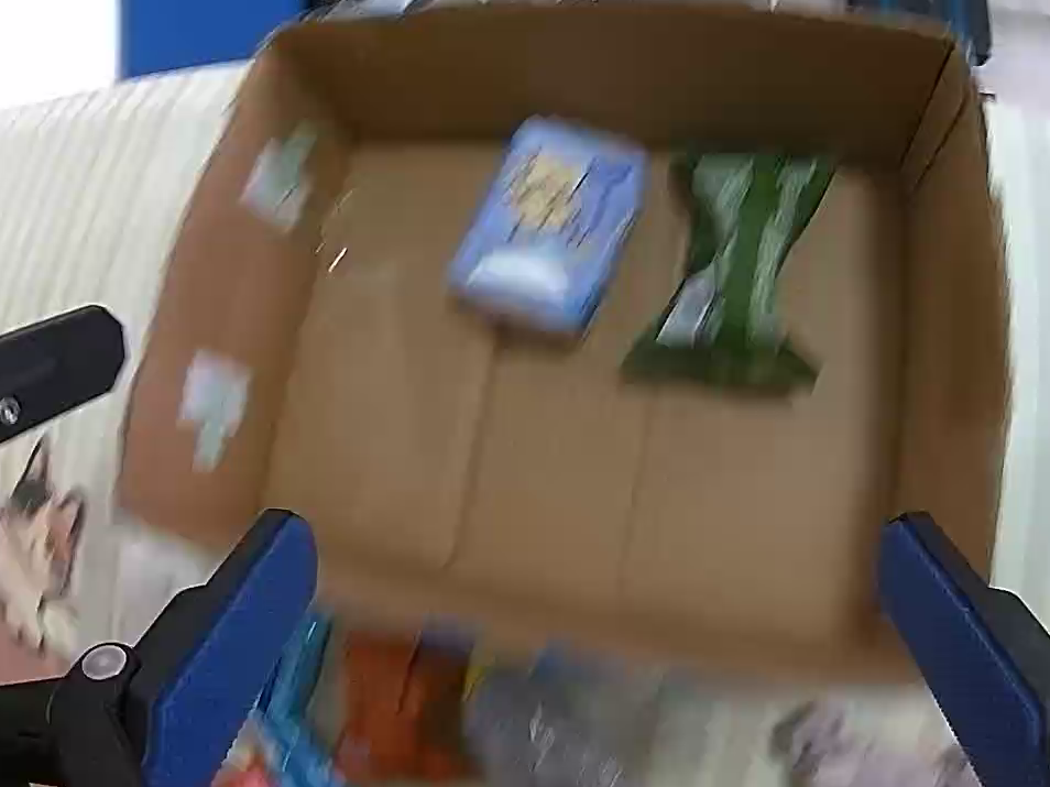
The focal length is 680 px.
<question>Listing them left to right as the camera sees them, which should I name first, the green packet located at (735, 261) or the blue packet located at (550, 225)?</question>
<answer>The blue packet</answer>
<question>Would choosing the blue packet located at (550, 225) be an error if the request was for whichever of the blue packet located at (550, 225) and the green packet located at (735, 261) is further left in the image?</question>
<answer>No</answer>
